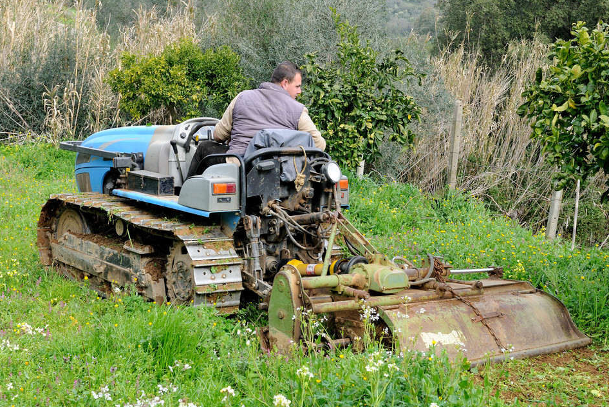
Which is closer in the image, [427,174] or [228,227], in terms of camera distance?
[228,227]

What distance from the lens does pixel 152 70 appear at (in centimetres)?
1070

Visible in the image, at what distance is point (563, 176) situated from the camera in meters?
5.16

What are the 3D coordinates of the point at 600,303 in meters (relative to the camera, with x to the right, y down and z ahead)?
(2.58, 0.87, 5.29)

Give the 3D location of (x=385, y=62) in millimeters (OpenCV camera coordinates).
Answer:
(1211, -2113, 9049)

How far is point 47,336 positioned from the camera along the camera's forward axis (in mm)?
4239

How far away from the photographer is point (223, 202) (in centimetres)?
466

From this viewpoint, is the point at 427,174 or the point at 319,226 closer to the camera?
the point at 319,226

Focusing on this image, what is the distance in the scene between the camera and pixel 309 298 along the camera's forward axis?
4.02 m

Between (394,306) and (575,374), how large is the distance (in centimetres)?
135

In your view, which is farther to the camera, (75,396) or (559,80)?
(559,80)

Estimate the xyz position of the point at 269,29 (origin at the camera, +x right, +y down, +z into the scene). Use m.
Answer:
(-0.75, -3.72, 12.89)

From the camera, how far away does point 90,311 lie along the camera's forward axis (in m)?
4.88

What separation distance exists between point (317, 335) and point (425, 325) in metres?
0.75

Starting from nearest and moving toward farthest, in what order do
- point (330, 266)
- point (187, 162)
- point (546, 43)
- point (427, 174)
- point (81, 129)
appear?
point (330, 266) → point (187, 162) → point (427, 174) → point (81, 129) → point (546, 43)

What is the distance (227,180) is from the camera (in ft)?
15.3

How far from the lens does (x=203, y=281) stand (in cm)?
451

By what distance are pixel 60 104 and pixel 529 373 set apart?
10914 mm

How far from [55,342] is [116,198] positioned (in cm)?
213

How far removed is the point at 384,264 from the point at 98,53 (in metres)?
10.9

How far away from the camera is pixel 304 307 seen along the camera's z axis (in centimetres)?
395

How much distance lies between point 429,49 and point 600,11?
479cm

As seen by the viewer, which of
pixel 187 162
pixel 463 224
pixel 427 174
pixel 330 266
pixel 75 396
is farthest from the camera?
pixel 427 174
